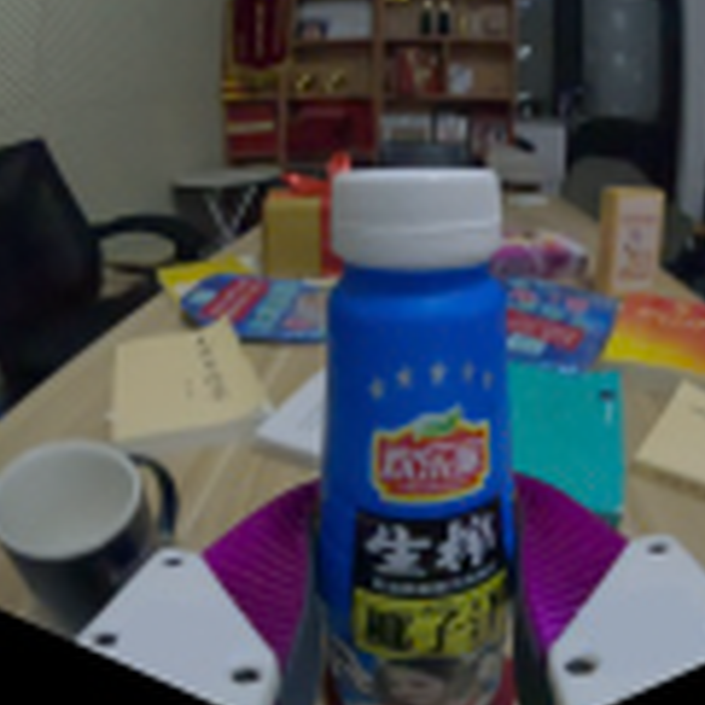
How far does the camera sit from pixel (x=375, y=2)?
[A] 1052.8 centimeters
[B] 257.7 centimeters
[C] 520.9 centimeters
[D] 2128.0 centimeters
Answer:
B
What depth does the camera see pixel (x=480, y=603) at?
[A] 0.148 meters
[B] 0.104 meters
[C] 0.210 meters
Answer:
B
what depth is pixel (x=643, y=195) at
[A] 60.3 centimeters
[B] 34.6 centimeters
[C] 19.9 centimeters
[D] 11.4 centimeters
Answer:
A
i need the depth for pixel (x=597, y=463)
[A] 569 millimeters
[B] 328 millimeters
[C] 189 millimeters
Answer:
B
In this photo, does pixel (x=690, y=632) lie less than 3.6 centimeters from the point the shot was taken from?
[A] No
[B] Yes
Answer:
A
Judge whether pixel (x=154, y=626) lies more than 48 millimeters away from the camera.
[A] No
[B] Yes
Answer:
B
